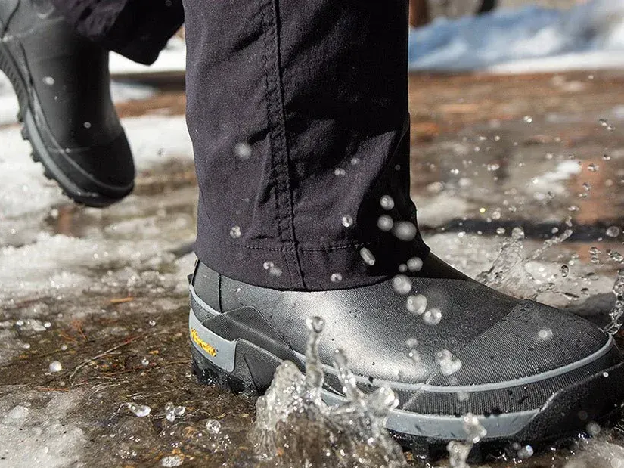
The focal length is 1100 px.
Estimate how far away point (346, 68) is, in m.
0.720
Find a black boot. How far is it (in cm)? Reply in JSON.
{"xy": [418, 352], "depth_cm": 73.8}
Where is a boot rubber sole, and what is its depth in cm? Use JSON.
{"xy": [415, 425], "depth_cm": 72.5}
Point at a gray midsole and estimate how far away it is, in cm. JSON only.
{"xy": [426, 386], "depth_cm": 72.4}
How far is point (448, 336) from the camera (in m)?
0.745
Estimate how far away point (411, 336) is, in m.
0.748
